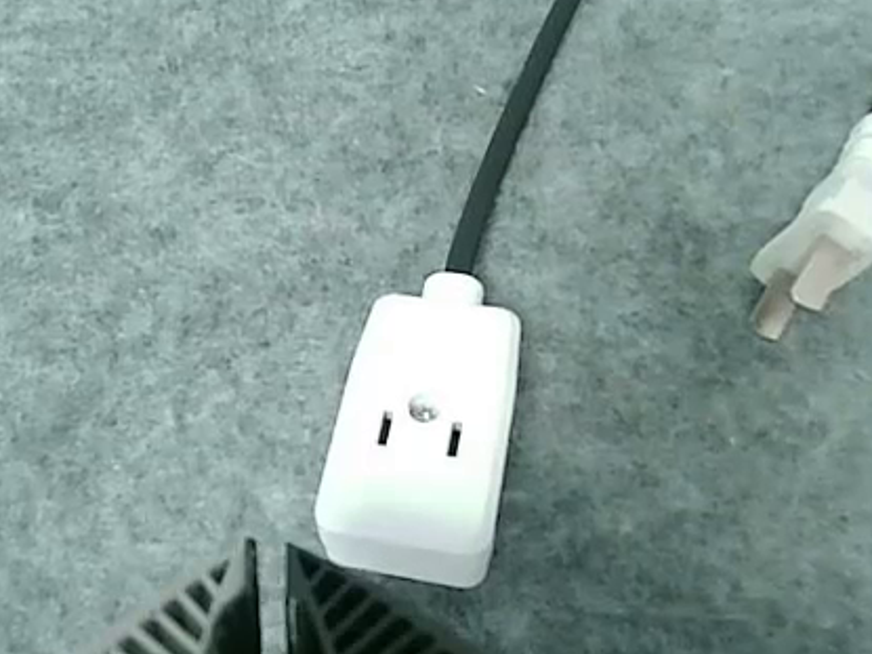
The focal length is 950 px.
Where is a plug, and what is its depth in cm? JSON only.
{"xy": [414, 465], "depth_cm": 15.6}
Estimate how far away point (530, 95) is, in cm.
20.4
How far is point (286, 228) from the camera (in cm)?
20.2
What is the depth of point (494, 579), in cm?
17.1
